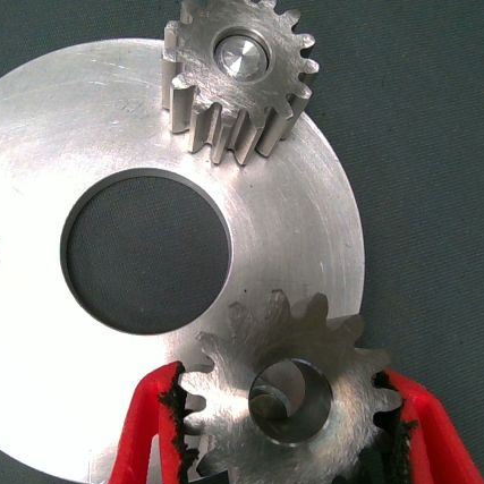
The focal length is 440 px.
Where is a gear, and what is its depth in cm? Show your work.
Position in the image: (236, 74)
Edge pixels: (162, 82), (310, 82)
Apparent size = 310 − 162 = 148 px
True size ≈ 3.7 cm
Distance from the camera = focal length × true size ÷ apparent size = 440 × 3.7 ÷ 148 = 11.0 cm
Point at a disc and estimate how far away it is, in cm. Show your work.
Position in the image: (40, 376)
Edge pixels: (4, 77), (196, 359)
Apparent size = √((196 − 4)² + (359 − 77)²) = 341 px
True size ≈ 10.0 cm
Distance from the camera = focal length × true size ÷ apparent size = 440 × 10.0 ÷ 341 = 12.9 cm
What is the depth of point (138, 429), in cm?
7.6
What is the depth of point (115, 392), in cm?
12.3
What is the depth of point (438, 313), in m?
0.145
